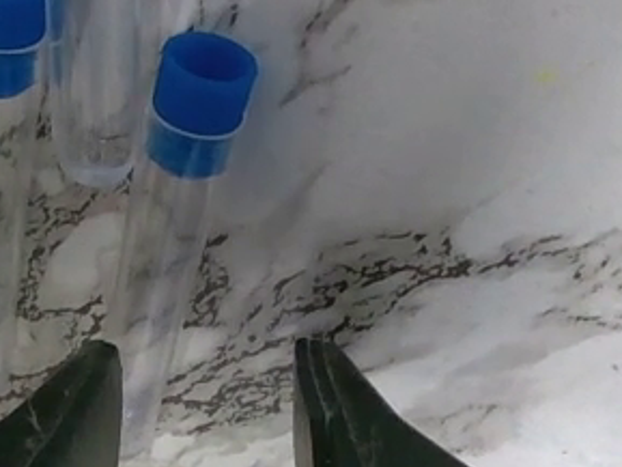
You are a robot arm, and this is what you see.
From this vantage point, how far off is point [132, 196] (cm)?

14.4 centimetres.

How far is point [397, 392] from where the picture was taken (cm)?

15.7 centimetres.

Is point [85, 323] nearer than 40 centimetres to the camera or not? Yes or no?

Yes.

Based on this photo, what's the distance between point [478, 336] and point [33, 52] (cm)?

7.9 centimetres.

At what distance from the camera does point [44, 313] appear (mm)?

164 millimetres.

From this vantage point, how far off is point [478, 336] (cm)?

14.6 centimetres.

